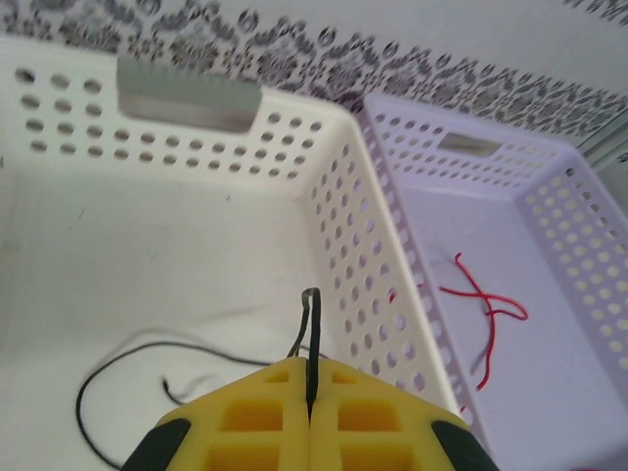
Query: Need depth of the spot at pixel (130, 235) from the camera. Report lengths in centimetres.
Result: The camera sees the spot at pixel (130, 235) at a depth of 23.8 centimetres.
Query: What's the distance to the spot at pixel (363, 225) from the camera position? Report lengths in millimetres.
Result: The spot at pixel (363, 225) is at a depth of 235 millimetres.
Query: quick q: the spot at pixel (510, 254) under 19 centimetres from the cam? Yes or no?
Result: no
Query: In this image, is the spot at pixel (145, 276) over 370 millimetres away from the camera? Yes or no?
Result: no
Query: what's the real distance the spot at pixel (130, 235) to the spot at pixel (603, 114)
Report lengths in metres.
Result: As the crow flies, the spot at pixel (130, 235) to the spot at pixel (603, 114) is 0.592 metres.
